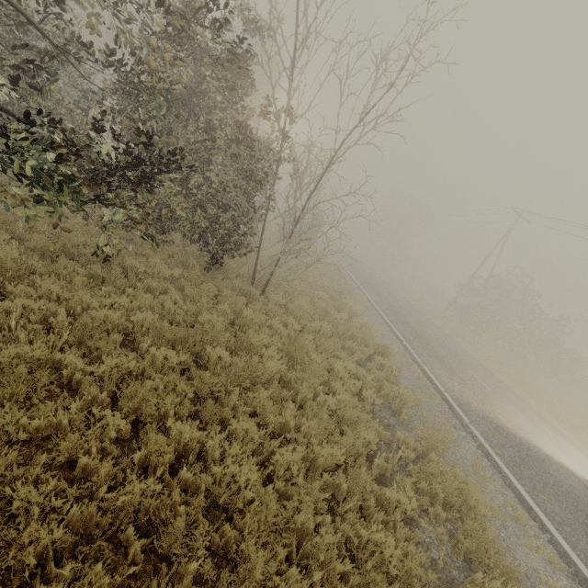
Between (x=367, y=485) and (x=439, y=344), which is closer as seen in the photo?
(x=367, y=485)

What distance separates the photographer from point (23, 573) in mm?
2443

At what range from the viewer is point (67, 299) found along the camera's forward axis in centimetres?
533

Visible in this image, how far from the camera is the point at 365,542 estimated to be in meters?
4.07

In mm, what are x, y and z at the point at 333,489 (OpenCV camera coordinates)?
(631, 3154, 4750)

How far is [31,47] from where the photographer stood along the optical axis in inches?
254

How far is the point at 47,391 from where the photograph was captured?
4.07m

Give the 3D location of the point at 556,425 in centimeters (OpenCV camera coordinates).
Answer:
(1179, 592, 1321)

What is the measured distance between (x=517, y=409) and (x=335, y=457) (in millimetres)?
11560

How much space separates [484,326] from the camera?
28.2 m

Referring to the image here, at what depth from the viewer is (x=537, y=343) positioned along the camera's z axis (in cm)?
2523

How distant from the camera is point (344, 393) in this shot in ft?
23.6

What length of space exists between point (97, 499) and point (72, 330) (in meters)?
2.71

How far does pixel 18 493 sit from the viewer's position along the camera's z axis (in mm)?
2791

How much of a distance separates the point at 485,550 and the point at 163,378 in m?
5.71

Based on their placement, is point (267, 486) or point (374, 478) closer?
point (267, 486)

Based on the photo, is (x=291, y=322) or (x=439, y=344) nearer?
(x=291, y=322)

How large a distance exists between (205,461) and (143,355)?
91.9 inches

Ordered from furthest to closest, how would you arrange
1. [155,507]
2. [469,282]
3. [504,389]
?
[469,282]
[504,389]
[155,507]

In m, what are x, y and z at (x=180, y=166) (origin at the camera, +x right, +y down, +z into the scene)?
(-2.27, -2.54, 5.88)

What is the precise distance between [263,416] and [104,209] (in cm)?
483

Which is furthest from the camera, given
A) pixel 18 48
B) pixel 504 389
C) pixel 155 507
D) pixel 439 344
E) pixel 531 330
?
pixel 531 330
